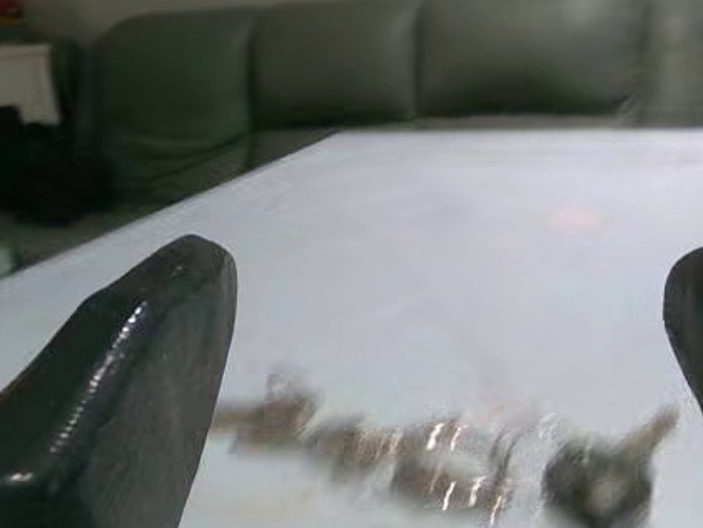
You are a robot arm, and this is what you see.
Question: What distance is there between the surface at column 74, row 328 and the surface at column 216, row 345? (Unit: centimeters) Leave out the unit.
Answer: 2.4

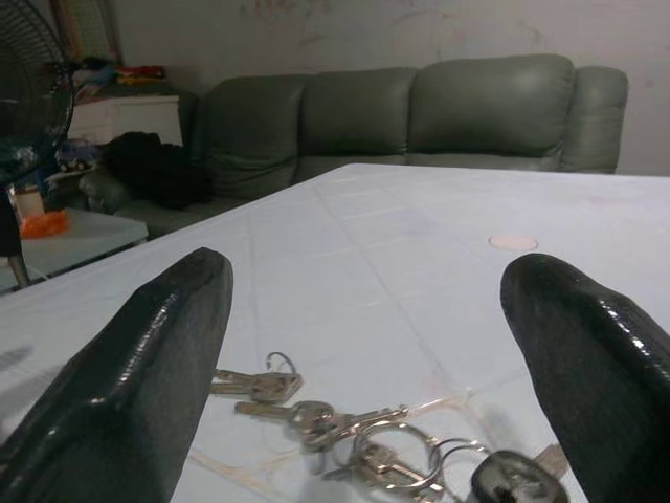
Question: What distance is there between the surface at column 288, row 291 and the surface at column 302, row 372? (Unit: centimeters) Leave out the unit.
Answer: 11.0

